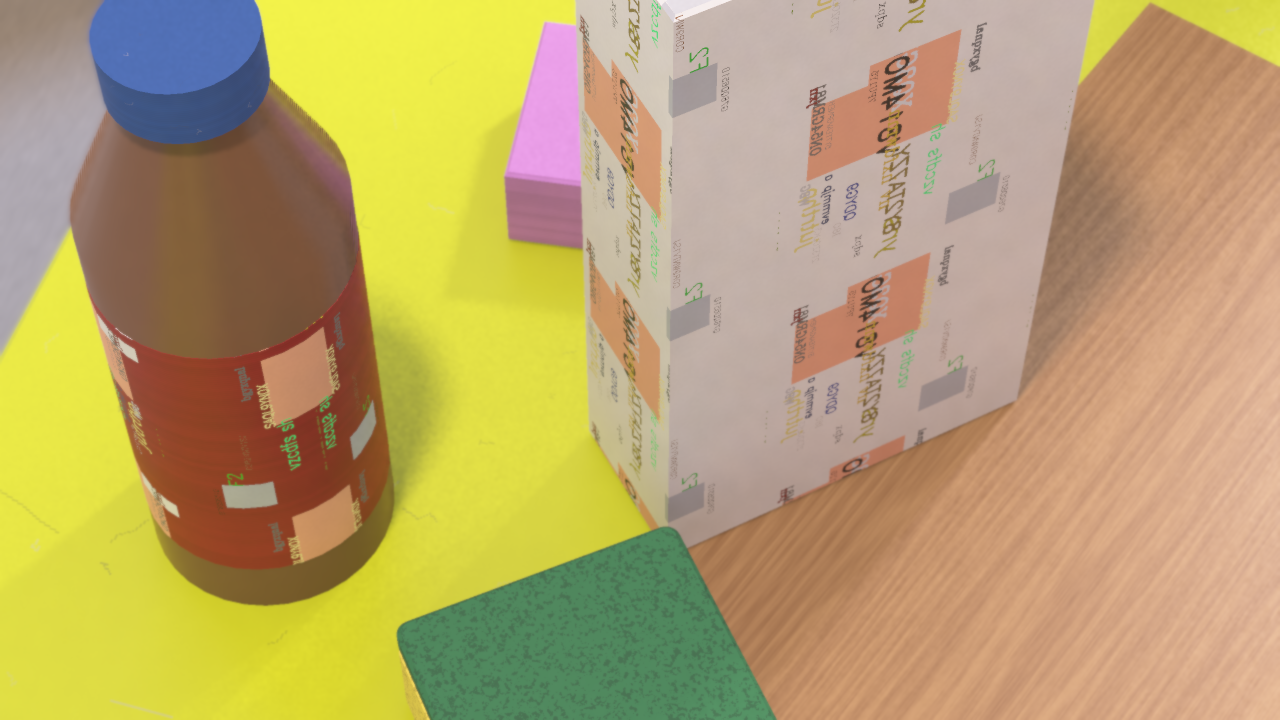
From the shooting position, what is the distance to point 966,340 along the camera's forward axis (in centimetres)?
56.8

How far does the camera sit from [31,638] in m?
0.566

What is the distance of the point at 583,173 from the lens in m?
0.521

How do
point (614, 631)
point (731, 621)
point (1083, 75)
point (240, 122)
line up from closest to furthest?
point (240, 122)
point (614, 631)
point (731, 621)
point (1083, 75)

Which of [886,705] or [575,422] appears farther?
[575,422]

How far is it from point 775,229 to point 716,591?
0.103m

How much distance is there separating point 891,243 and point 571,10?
175 mm

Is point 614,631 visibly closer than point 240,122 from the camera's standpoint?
No

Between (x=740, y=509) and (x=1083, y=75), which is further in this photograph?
(x=1083, y=75)

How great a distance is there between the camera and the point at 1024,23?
19.27 inches

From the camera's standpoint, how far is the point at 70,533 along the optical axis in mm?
581

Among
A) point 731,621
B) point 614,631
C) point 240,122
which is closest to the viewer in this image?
point 240,122

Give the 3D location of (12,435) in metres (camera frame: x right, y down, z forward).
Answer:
(-0.141, 0.017, 0.596)

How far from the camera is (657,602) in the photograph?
536 mm

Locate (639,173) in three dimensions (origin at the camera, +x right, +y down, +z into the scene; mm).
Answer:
(0, -34, 488)

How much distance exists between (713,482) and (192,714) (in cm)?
11.9

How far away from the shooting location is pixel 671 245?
0.488m

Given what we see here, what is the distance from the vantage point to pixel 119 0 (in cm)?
46.7

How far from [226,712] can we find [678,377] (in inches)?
4.78

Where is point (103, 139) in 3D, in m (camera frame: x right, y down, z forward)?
(-0.097, -0.040, 0.480)

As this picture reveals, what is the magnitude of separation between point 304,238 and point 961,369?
0.526 ft

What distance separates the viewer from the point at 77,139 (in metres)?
1.699

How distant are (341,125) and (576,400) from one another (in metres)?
0.101
